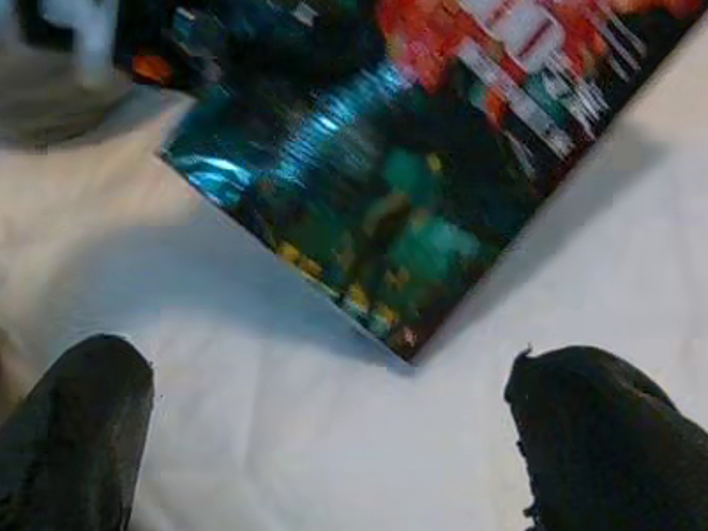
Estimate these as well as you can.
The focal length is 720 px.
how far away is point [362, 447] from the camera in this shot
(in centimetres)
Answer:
30.4
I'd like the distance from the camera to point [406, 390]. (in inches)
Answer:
12.4
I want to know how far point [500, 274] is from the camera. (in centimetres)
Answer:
34.5
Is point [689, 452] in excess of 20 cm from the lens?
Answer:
no
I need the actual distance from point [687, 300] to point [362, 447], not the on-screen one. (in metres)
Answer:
0.155
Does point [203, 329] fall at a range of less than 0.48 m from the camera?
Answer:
yes
